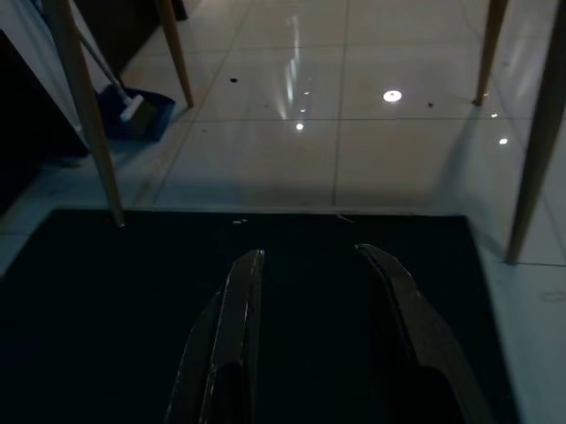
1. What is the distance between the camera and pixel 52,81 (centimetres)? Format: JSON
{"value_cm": 113.6}
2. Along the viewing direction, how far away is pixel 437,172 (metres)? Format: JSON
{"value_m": 1.020}
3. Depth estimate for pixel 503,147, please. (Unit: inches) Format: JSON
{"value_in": 41.2}
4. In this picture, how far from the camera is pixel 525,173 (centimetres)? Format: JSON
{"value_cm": 70.1}
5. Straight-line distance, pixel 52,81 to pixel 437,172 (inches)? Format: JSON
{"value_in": 47.9}
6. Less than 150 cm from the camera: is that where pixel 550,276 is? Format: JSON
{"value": true}
